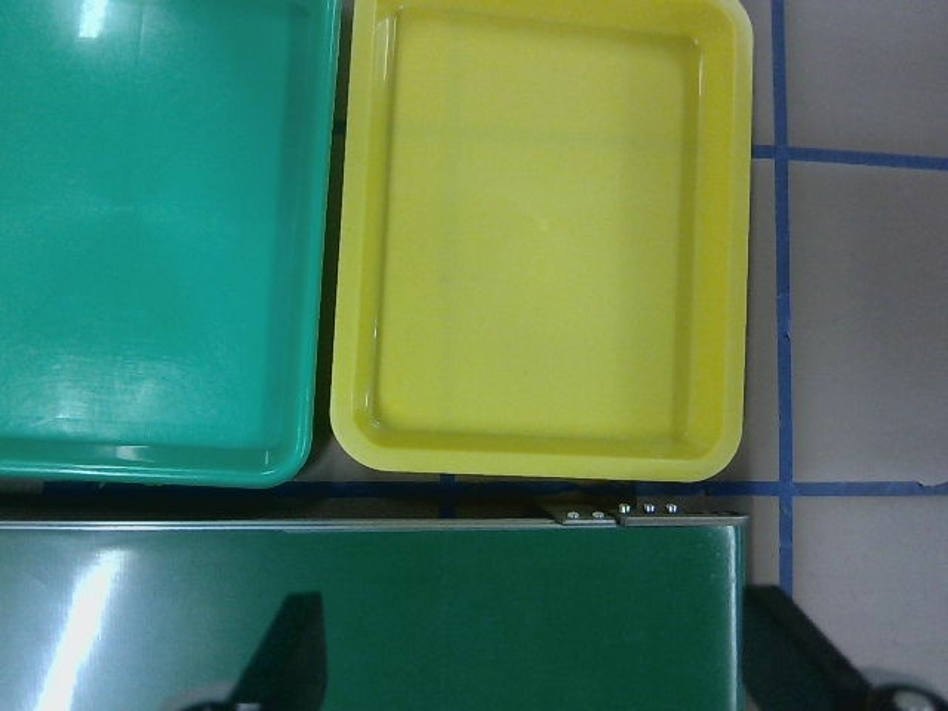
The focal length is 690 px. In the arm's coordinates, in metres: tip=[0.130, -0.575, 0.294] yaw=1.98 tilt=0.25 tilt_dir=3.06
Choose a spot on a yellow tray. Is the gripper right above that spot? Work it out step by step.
Yellow tray: at (541, 310)
Spot straight below the gripper: (444, 493)
Gap right in the image ≈ 0.066 m
Gap up in the image ≈ 0.121 m
Image right, in the arm's axes = (cos(yaw), sin(yaw)) = (cos(1.98), sin(1.98)) = (-0.398, 0.917)
Image up, in the arm's axes = (-sin(yaw), cos(yaw)) = (-0.917, -0.398)
Move = gap right × image right + gap up × image up = 0.066 × (-0.398, 0.917) + 0.121 × (-0.917, -0.398) = (-0.137, 0.012) m
New position = tip + move = (0.130, -0.575) + (-0.137, 0.012) = (-0.007, -0.563) m
Length of the move = √((-0.137)² + 0.012²) = 0.138 m
Lined up (within 0.02 m)? 0.138 ≥ 0.02, so no
